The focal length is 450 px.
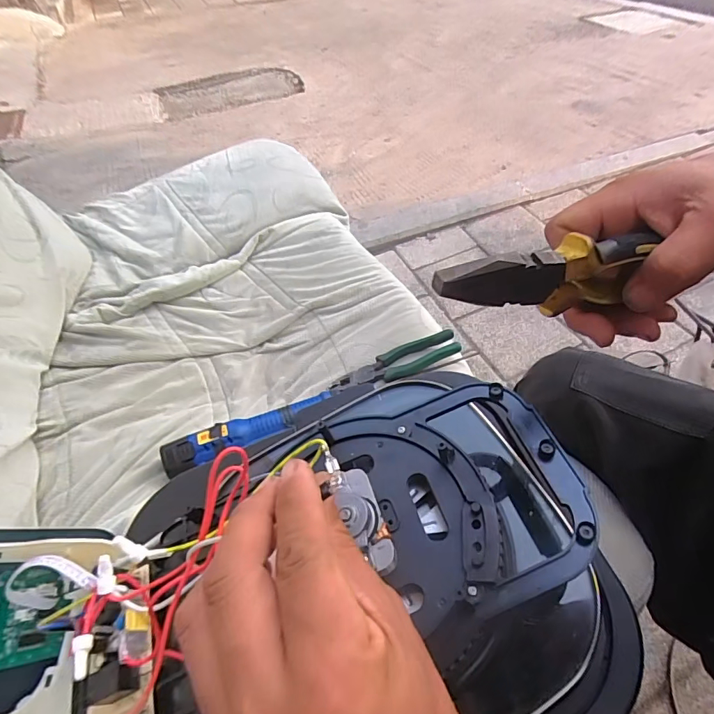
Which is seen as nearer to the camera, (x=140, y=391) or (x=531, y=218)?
(x=140, y=391)

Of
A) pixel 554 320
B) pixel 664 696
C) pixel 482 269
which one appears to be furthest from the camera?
pixel 554 320

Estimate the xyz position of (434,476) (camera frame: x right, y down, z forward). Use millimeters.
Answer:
(51, 77, 284)

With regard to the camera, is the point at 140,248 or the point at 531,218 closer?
the point at 140,248

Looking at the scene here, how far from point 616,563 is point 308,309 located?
0.574 meters

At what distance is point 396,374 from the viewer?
2.130ft

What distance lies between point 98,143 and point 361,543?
2.295 metres

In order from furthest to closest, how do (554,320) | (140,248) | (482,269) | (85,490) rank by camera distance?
(554,320) → (140,248) → (85,490) → (482,269)

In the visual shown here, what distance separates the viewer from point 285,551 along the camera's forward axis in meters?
0.178

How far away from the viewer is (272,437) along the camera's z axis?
0.581 meters

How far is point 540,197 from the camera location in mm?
1531

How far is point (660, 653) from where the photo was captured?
683 millimetres

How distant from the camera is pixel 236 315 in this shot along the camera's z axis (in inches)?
32.07

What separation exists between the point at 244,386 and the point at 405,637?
1.940 feet

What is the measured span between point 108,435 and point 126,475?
8.6 centimetres

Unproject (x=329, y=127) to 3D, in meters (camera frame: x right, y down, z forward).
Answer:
(-0.116, -1.067, 2.106)

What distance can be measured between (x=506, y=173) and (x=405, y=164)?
0.404 metres

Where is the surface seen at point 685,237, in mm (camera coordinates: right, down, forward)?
(179, -66, 227)

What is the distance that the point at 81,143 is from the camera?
2.049m

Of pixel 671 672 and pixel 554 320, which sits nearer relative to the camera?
pixel 671 672

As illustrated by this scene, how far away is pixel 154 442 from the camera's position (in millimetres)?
624

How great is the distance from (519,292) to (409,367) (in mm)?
421

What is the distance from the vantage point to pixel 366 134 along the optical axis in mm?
2039
